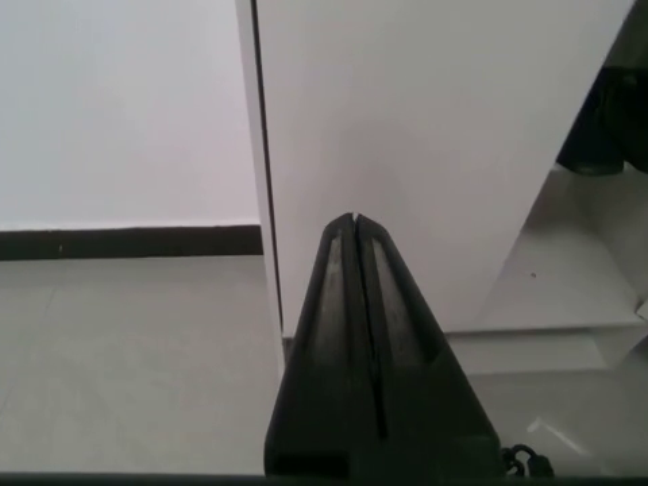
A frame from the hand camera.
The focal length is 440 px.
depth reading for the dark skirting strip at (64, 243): 79 centimetres
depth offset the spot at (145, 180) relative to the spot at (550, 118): 35 centimetres
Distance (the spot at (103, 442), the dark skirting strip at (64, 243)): 37 centimetres
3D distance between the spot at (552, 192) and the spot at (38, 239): 94 centimetres
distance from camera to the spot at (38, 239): 78 centimetres
